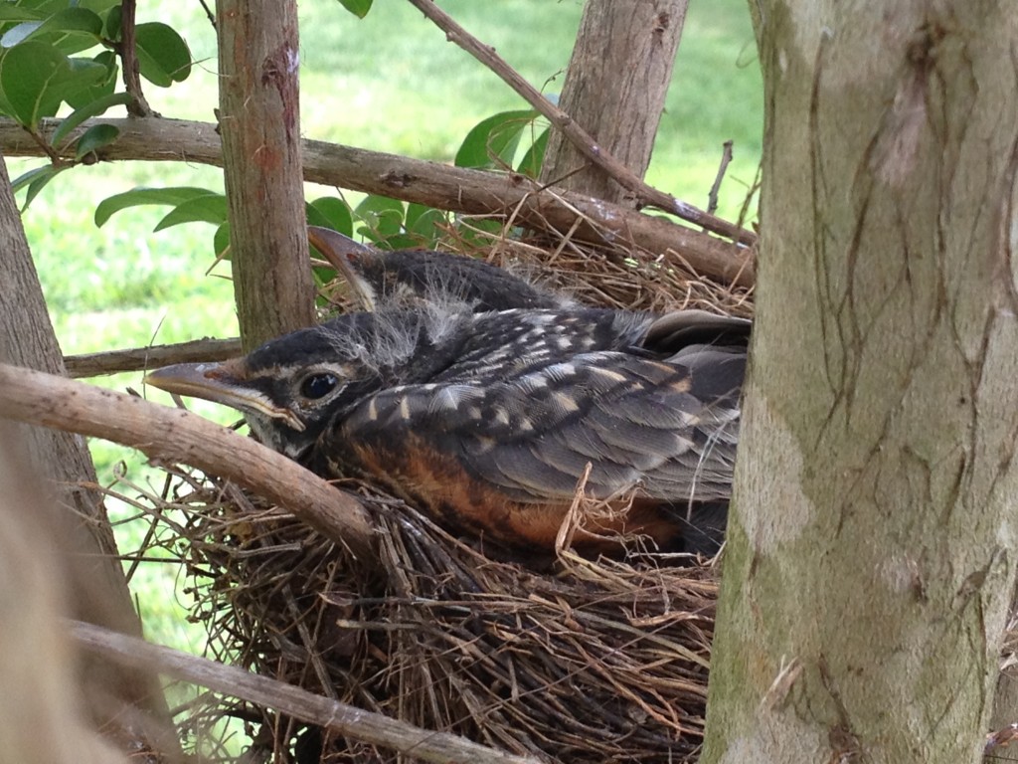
Determine whether the bird in nest at (x=505, y=409) is narrower than 2.6 centimetres. True or false?
=> false
How far is the bird in nest at (x=505, y=409) from me, looking through this camera?
=> 39.9 centimetres
